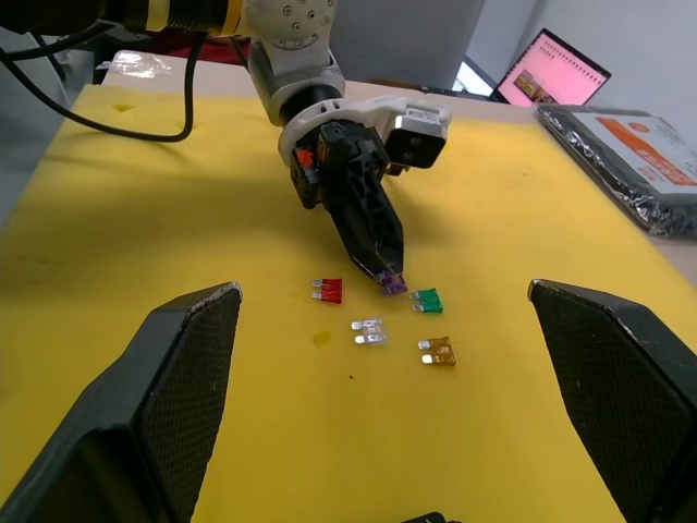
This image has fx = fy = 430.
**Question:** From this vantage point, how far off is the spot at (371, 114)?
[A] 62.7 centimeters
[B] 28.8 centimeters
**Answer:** [B]

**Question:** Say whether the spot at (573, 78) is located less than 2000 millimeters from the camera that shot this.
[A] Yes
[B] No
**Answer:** [A]

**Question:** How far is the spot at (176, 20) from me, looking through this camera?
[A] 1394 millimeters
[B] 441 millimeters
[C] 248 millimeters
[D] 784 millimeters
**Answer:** [C]

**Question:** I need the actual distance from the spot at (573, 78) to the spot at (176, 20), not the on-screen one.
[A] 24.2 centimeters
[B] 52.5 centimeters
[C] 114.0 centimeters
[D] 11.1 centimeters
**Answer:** [C]

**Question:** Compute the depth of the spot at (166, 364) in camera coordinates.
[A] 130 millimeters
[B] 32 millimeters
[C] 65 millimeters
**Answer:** [C]

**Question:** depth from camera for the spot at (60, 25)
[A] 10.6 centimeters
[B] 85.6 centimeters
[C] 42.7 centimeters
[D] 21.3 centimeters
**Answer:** [D]

